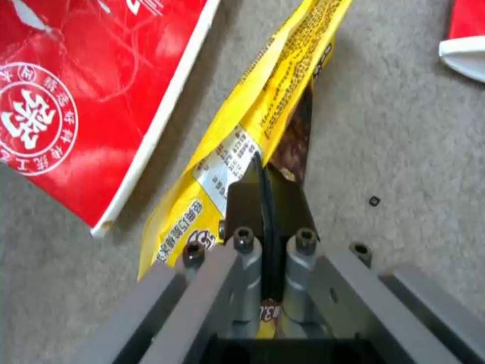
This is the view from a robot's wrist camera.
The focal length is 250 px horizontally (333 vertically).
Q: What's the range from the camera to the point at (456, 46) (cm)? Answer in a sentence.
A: Along the camera's viewing axis, the point at (456, 46) is 13.0 centimeters out.
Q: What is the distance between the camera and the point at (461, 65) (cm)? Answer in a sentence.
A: The point at (461, 65) appears at a camera distance of 13.4 centimeters.
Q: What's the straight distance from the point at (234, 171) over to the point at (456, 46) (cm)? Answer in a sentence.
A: The actual distance between the point at (234, 171) and the point at (456, 46) is close to 12.9 centimeters.
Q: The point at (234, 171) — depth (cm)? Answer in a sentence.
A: The z-distance from the camera to the point at (234, 171) is 13.4 centimeters.
